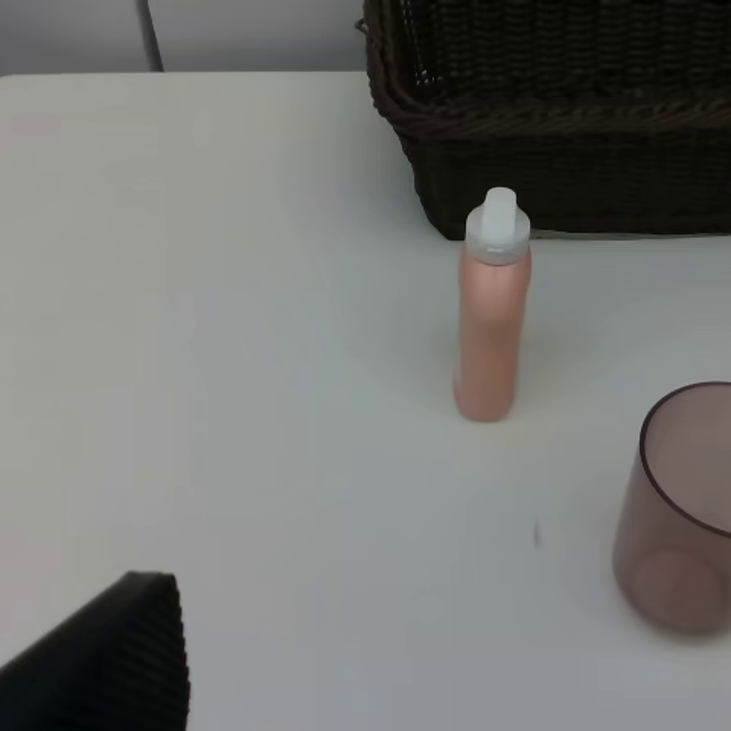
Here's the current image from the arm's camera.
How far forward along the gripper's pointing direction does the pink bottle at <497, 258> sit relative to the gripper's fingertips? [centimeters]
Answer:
approximately 28.2 cm
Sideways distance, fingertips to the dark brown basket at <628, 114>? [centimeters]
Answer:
right by 8.4 cm
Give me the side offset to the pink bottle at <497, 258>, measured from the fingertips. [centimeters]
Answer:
right by 1.5 cm
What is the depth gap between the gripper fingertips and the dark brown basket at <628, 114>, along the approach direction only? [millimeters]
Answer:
approximately 381 mm
